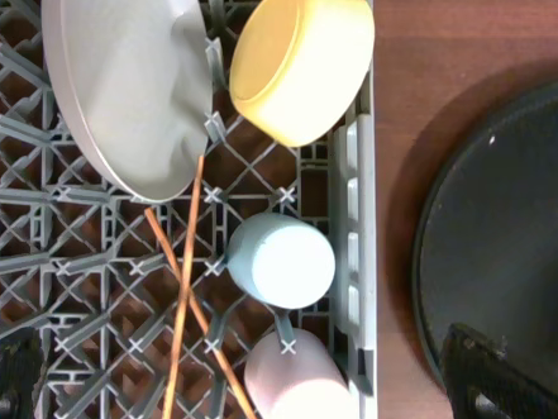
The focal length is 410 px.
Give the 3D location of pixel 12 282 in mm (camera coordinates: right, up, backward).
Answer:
(-235, -65, -342)

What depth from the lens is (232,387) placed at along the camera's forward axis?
0.343 metres

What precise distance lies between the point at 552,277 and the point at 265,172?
0.907 ft

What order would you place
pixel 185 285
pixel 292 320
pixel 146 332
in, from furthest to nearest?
pixel 292 320
pixel 185 285
pixel 146 332

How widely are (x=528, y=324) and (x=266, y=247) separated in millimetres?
273

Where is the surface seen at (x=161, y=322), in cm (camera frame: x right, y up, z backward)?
(-9.9, -9.5, -34.0)

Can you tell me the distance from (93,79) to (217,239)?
0.573 feet

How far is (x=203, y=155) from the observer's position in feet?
1.124

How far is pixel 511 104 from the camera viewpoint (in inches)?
15.30

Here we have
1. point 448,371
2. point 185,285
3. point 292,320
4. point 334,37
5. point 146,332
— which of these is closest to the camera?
point 448,371

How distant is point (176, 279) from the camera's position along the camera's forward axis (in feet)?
1.195

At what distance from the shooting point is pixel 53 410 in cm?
34.9

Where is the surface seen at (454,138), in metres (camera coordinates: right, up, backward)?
(0.162, 0.066, -0.392)

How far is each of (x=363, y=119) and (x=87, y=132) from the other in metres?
0.176

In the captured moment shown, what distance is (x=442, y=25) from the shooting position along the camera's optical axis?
39.3cm

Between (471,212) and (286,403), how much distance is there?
0.239m

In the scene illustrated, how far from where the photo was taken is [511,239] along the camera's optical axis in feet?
1.275

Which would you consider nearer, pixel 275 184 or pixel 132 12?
pixel 132 12

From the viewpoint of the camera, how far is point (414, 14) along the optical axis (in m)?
0.392

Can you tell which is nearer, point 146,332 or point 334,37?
point 334,37

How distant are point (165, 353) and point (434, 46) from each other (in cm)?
37.8

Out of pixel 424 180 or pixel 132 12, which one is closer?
pixel 132 12

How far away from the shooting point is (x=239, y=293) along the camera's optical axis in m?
0.370
